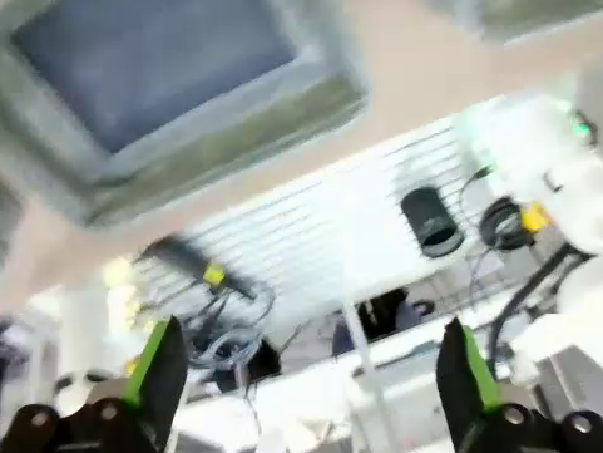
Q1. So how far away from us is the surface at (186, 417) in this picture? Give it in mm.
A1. Approximately 1024 millimeters

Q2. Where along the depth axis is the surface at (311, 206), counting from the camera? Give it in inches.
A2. Approximately 28.9 inches

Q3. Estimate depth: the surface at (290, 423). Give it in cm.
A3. Approximately 112.6 centimeters

